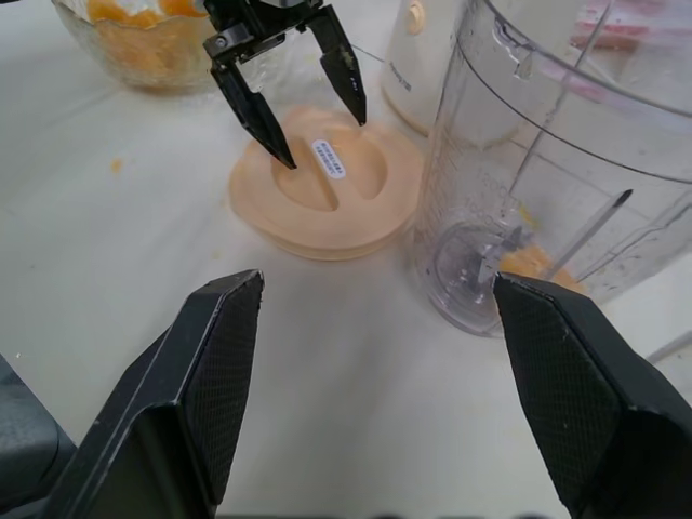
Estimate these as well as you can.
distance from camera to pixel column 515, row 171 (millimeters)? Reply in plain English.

From the viewpoint of this photo, pixel column 515, row 171 is 146 millimeters away.

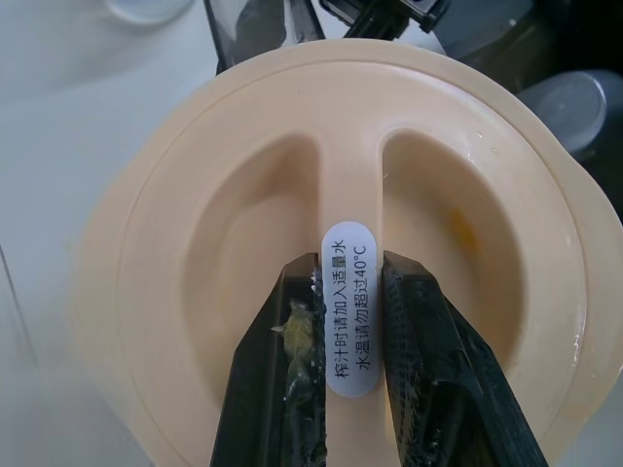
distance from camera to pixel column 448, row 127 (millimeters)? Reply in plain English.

From the viewpoint of this photo, pixel column 448, row 127 is 103 millimeters away.

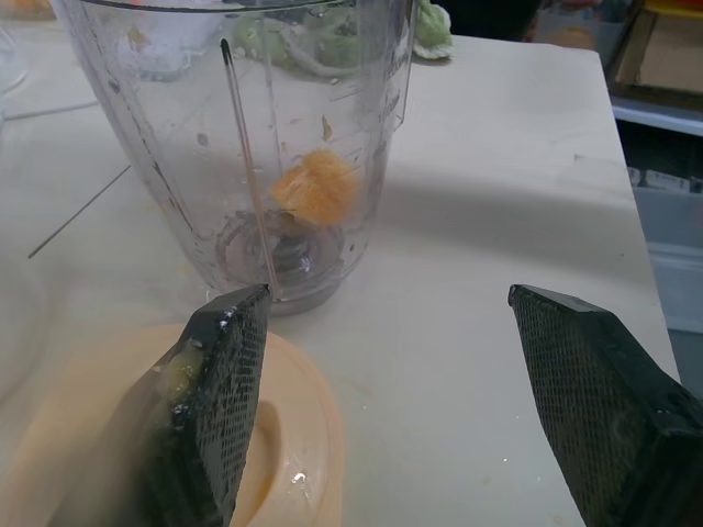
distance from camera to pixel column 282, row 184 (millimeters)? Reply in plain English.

From the viewpoint of this photo, pixel column 282, row 184 is 162 millimeters away.

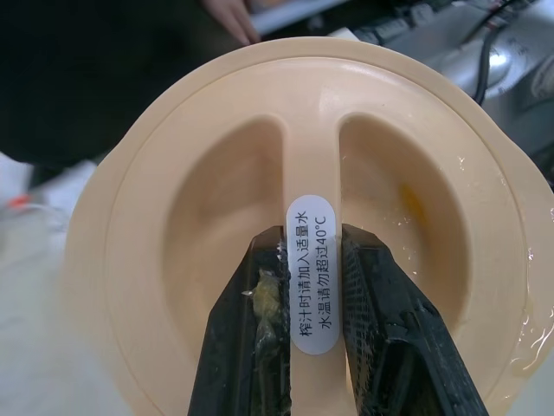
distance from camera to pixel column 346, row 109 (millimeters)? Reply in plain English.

From the viewpoint of this photo, pixel column 346, row 109 is 104 millimeters away.

